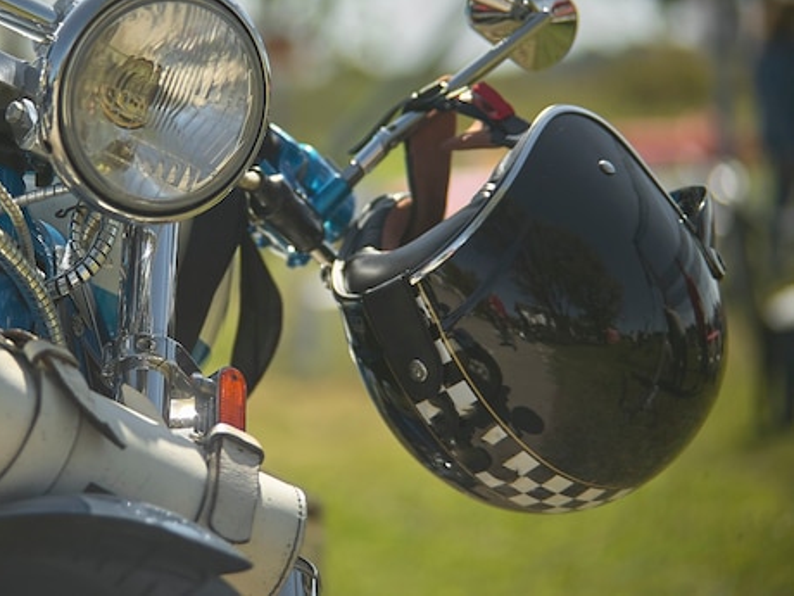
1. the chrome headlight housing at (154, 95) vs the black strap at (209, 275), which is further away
The black strap
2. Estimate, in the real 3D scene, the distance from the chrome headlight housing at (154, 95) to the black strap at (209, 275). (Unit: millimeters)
~387 mm
